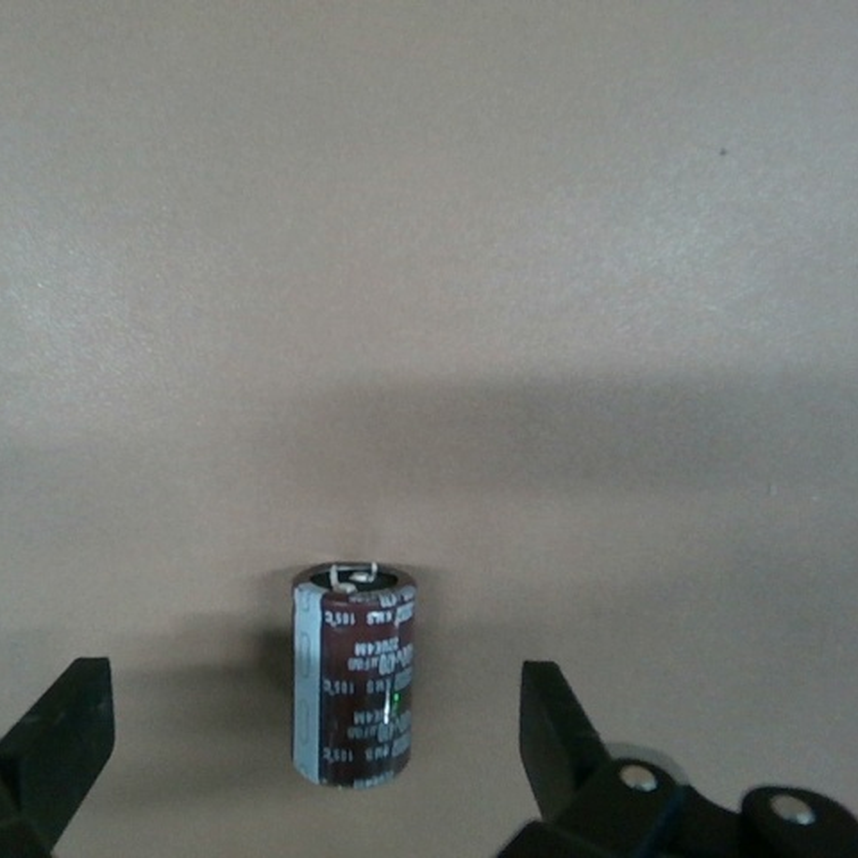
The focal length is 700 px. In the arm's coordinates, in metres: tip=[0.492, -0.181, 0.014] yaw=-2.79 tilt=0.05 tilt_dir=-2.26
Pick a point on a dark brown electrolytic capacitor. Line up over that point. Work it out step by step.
Dark brown electrolytic capacitor: pixel (356, 676)
Going straight down, the gripper lands at: (316, 698)
Error right in the picture ≈ 0.009 m
Error up in the picture ≈ 0.008 m
Picture right, in the arm's axes = (cos(yaw), sin(yaw)) = (cos(-2.79), sin(-2.79)) = (-0.939, -0.344)
Picture up, in the arm's axes = (-sin(yaw), cos(yaw)) = (0.344, -0.939)
Move = error right × picture right + error up × picture up = 0.009 × (-0.939, -0.344) + 0.008 × (0.344, -0.939) = (-0.006, -0.011) m
New position = tip + move = (0.492, -0.181) + (-0.006, -0.011) = (0.486, -0.192) m
Distance to move = √((-0.006)² + (-0.011)²) = 0.013 m
Lined up before the move (within 0.02 m)? 0.013 < 0.02, so yes
